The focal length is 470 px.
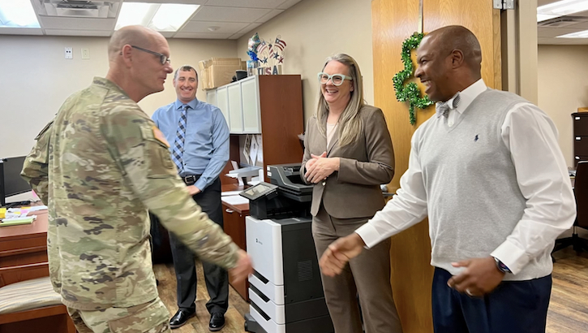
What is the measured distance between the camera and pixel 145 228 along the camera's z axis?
57.8 inches

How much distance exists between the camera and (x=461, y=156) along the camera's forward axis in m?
1.42

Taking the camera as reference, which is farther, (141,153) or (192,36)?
(192,36)

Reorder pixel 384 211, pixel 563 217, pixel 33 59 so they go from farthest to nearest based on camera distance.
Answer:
pixel 33 59
pixel 384 211
pixel 563 217

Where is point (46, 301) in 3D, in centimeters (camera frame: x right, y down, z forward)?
(-119, 65, 226)

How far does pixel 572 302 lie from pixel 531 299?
2.78 metres

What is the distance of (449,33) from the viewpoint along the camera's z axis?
1.46 meters

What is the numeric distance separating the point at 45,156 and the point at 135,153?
515 millimetres

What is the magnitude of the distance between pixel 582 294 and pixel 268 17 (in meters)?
3.80

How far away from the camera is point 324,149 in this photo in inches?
91.7

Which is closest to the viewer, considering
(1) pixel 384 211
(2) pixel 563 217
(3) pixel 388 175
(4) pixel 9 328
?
(2) pixel 563 217

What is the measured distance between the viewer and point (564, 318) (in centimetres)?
329

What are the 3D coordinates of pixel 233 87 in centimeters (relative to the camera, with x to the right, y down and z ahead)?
(-62, -81, 484)

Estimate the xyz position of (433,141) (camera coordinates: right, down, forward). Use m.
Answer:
(0.46, -0.08, 1.56)

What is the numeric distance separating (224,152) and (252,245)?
0.68 metres

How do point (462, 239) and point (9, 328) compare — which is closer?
point (462, 239)

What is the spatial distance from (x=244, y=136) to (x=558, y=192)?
456 centimetres

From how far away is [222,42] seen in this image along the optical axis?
6090mm

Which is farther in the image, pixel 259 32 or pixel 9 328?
pixel 259 32

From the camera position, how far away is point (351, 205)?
2.19 m

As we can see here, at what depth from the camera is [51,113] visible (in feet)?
18.2

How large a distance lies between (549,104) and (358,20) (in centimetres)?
491

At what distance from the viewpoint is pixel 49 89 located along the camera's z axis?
549 cm
